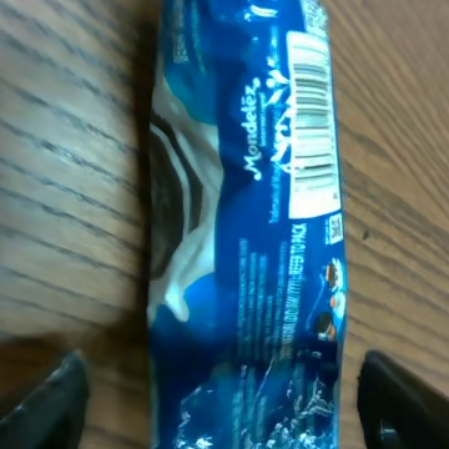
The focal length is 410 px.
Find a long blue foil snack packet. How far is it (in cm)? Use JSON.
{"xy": [243, 251], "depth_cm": 8.4}
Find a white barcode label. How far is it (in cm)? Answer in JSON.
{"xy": [312, 119], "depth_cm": 8.7}
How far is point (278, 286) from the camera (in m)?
0.085
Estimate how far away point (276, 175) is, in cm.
8.3
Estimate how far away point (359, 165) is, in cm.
15.9
